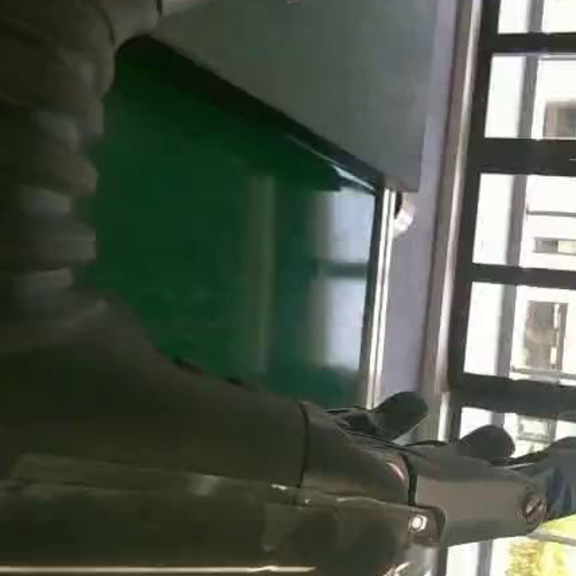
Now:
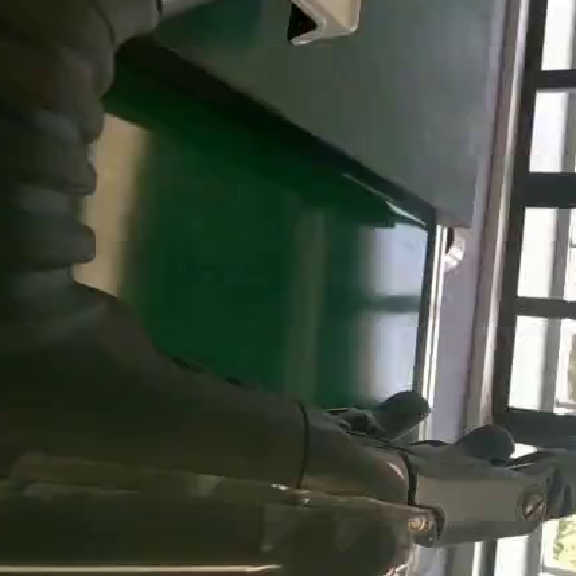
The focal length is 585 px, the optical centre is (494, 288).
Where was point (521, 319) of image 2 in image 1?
[477, 286]
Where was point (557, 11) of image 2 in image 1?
out of view
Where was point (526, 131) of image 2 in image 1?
[482, 96]
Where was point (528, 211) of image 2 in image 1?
[483, 178]
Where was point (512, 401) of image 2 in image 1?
[467, 367]
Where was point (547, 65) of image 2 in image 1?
[503, 28]
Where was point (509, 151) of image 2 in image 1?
[464, 117]
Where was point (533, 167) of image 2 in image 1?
[489, 133]
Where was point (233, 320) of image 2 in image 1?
[174, 287]
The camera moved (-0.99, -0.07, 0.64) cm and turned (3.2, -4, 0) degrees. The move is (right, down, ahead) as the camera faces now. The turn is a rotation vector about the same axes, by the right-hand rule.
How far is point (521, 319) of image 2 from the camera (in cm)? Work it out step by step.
Match in image 1: (477, 286)
Lens distortion: small
With the camera's turn undone = (477, 286) rotated by (-3.2, 4, 0) degrees = (518, 319)
Disparity in x = 518 - 521 = -3 px, too small to triangulate
Estimated depth ≈ 260.3 cm
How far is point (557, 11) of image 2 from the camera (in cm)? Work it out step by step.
Match in image 1: out of view, so can't triangulate
Estimated depth ≈ 263.9 cm
